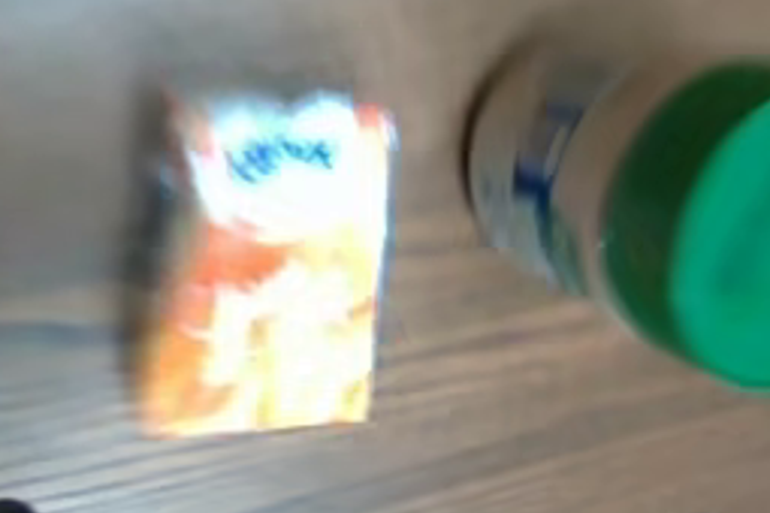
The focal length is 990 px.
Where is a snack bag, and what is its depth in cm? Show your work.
Pixel: (255, 357)
Edge pixels: (249, 429), (281, 102)
Size in pixels = sqrt((281 - 249)^2 + (429 - 102)^2) = 329 px
True size: about 7.6 cm
Distance from the camera = focal length * true size / size in pixels = 990 * 7.6 / 329 = 22.9 cm
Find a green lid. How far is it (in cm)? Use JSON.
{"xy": [765, 194], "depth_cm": 19.7}
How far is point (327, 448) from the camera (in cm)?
27.1
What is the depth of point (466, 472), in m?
0.292
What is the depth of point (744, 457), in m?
0.335
